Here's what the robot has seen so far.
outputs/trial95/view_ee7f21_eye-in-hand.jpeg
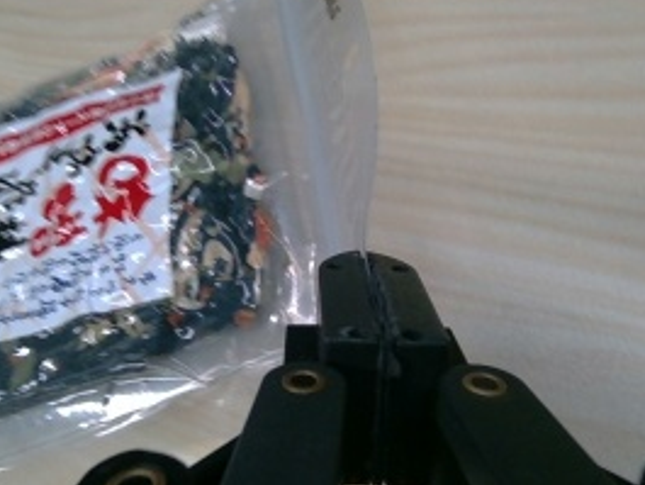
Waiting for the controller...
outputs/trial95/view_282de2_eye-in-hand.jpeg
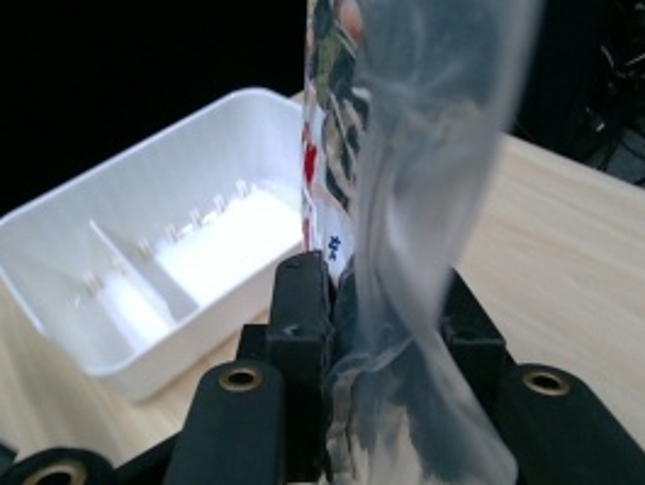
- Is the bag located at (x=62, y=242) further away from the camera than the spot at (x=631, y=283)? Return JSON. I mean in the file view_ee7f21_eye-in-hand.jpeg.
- {"result": true}
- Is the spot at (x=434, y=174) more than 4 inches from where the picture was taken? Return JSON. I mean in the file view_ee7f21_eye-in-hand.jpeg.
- {"result": true}
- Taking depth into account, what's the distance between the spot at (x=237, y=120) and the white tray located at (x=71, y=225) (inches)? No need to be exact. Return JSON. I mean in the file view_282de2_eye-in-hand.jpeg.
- {"result_in": 6}
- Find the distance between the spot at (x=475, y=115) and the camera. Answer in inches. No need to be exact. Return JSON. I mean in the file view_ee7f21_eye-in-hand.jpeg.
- {"result_in": 6}
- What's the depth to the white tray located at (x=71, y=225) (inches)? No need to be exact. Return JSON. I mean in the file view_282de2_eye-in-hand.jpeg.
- {"result_in": 15}
